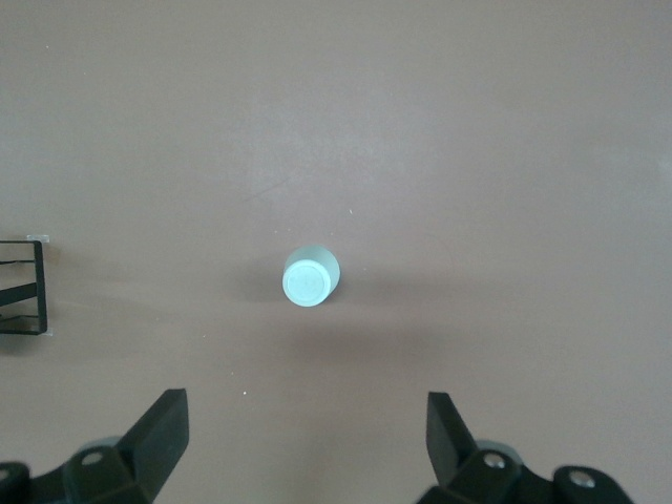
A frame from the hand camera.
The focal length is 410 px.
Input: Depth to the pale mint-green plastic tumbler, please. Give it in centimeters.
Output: It's roughly 47.8 centimeters from the lens.
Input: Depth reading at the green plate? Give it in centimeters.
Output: I don't see any green plate in this image.
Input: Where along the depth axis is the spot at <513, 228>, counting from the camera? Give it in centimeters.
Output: It's about 55.0 centimeters away.
